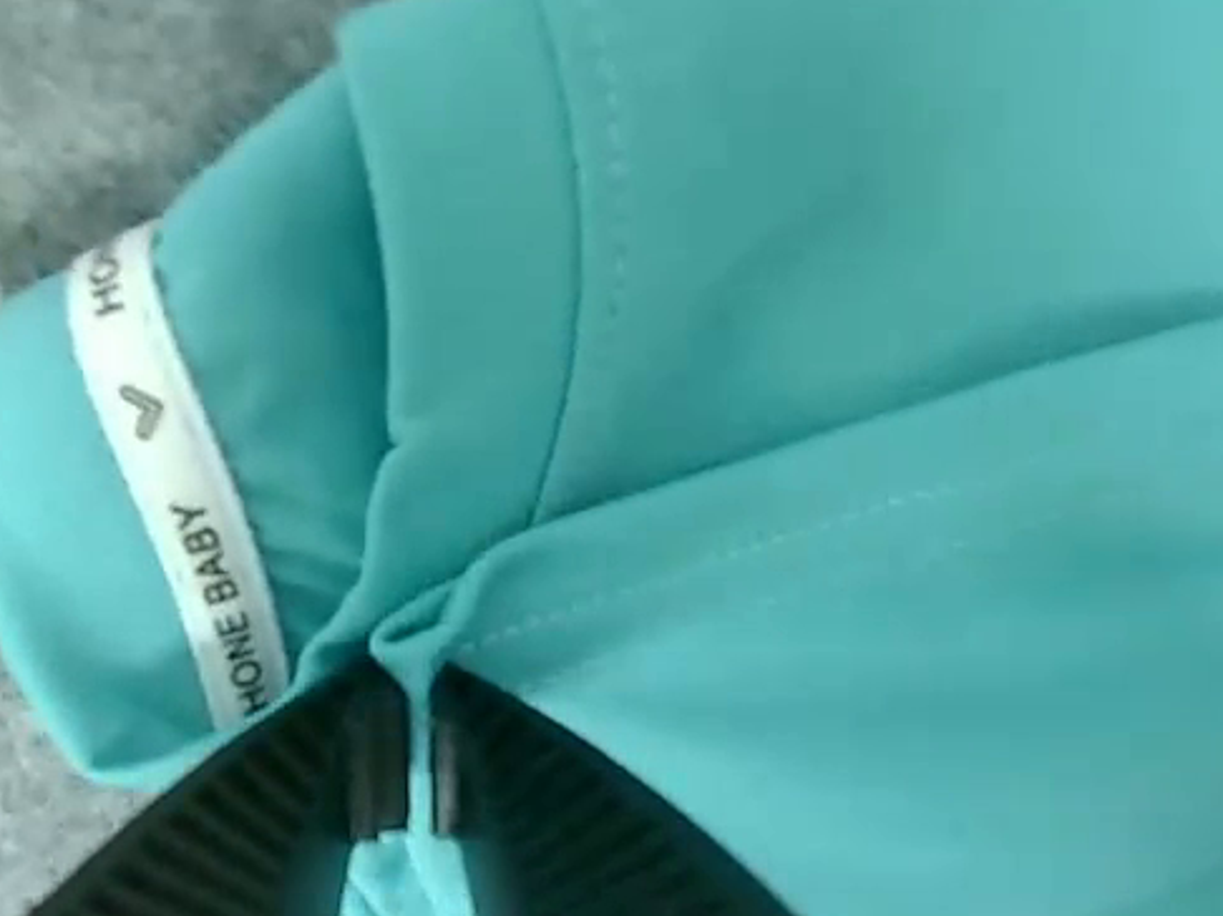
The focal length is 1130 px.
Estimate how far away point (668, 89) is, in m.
0.114
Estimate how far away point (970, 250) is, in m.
0.126
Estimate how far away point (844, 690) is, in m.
0.138
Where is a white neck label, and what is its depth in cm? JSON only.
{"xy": [142, 391], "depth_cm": 12.0}
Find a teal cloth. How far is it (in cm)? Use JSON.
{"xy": [733, 338], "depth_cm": 12.5}
